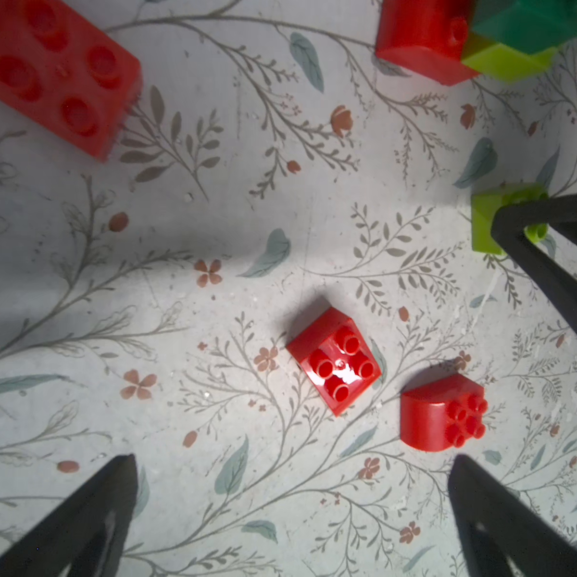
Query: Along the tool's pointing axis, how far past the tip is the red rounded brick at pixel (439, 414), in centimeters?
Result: Looks like 7.5 centimeters.
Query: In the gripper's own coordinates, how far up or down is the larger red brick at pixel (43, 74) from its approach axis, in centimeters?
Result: For the arm to point straight at the larger red brick at pixel (43, 74), its up/down shift in the tool frame is 9.7 centimeters up.
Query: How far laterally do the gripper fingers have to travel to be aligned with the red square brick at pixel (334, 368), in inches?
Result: 0.8 inches right, more or less.
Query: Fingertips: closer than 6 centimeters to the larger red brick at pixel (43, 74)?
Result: no
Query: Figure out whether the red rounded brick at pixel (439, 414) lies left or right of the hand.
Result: Right for the red rounded brick at pixel (439, 414).
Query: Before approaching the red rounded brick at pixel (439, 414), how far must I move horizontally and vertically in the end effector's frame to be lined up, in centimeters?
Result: Move the gripper 8.8 centimeters right and 5.9 centimeters down.
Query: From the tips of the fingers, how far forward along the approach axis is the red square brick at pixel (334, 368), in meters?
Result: About 0.054 meters along the axis.
